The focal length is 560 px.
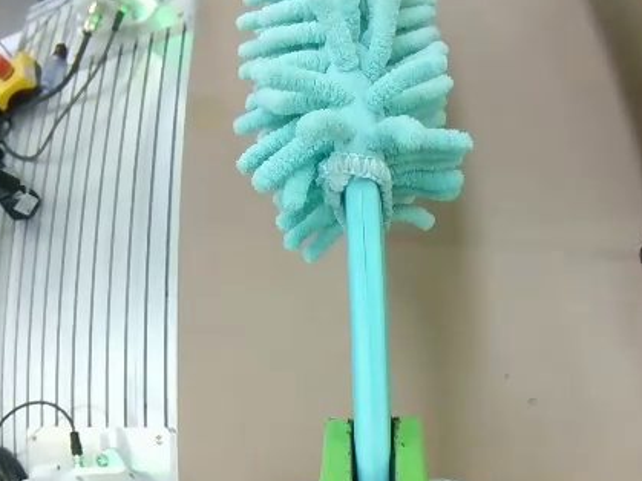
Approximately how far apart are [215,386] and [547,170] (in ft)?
1.076

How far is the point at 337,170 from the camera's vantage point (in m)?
0.147

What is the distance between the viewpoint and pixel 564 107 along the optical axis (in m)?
0.431

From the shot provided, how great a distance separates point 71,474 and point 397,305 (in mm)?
393

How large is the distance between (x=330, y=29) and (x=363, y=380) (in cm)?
10.0

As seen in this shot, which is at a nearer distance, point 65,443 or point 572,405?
point 572,405

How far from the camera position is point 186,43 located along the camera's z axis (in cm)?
77.8

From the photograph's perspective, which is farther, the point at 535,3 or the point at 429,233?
the point at 535,3

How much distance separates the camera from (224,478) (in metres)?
0.421

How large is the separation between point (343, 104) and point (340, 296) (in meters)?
0.299

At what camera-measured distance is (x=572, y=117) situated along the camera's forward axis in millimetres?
427

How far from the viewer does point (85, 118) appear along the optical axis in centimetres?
79.7

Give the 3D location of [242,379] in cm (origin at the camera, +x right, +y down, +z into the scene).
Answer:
(-6.5, 11.4, 44.3)

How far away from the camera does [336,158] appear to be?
148 mm

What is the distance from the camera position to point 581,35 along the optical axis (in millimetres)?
447

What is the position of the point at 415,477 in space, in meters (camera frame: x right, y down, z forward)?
(0.021, 0.053, 0.114)

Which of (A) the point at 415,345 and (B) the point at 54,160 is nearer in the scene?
(A) the point at 415,345

